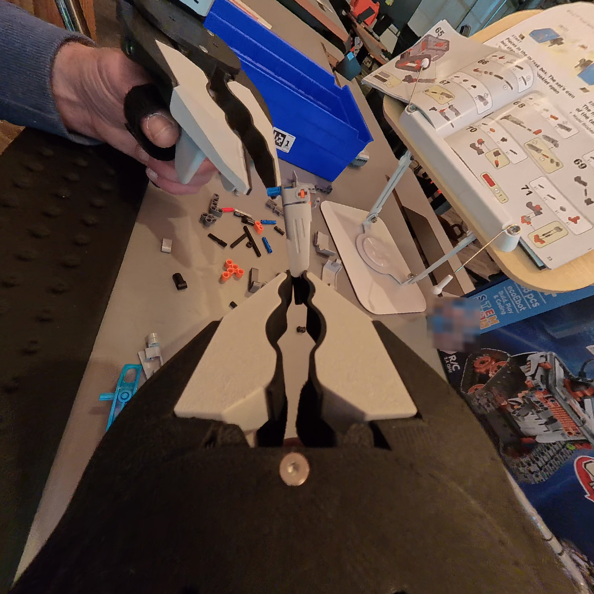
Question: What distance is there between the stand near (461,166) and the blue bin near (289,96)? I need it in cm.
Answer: 25.3 centimetres

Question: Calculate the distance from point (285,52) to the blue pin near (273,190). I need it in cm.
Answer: 50.3 centimetres

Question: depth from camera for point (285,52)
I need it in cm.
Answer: 46.8 centimetres

